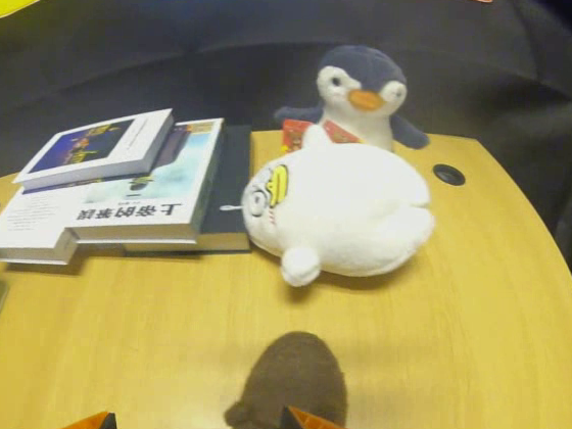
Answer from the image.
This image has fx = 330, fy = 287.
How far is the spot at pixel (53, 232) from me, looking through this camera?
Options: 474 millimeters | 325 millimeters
325 millimeters
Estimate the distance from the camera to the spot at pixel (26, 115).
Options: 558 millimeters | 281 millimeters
558 millimeters
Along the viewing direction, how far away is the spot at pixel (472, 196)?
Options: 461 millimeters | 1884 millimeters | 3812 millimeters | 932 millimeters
461 millimeters
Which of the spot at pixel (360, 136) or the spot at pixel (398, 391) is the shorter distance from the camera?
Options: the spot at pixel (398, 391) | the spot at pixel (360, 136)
the spot at pixel (398, 391)
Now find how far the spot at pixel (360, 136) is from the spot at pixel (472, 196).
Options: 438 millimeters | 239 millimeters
239 millimeters
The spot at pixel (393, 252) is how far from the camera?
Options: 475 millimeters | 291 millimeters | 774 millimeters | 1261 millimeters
291 millimeters
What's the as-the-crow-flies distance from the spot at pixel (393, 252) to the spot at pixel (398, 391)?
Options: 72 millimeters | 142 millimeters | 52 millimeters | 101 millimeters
142 millimeters
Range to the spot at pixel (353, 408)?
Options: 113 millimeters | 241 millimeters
241 millimeters
